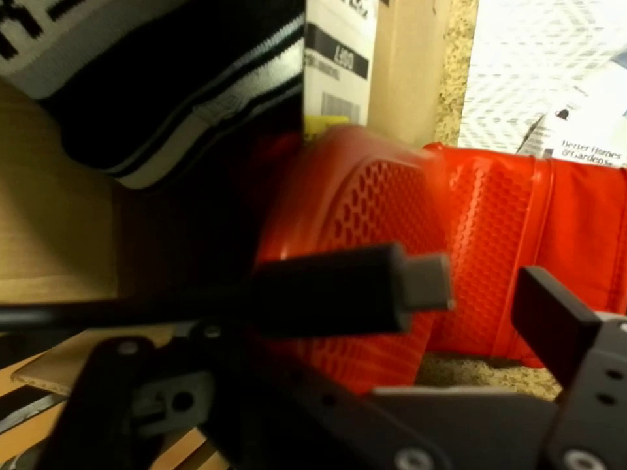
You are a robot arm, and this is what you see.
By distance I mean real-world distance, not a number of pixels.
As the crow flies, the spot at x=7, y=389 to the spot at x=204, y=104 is 0.458 m.
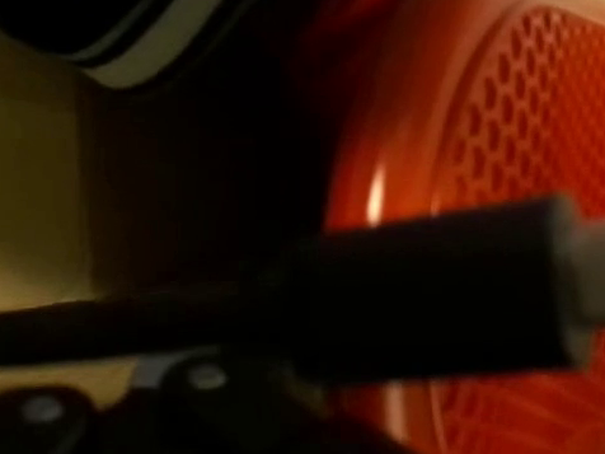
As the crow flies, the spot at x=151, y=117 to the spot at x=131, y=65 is 0.037 m.
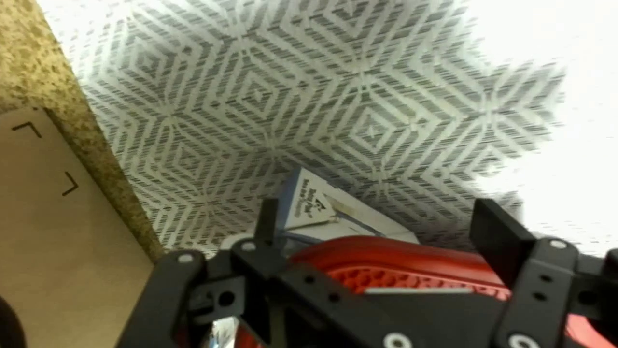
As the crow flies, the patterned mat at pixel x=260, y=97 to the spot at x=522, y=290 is 0.167 m.
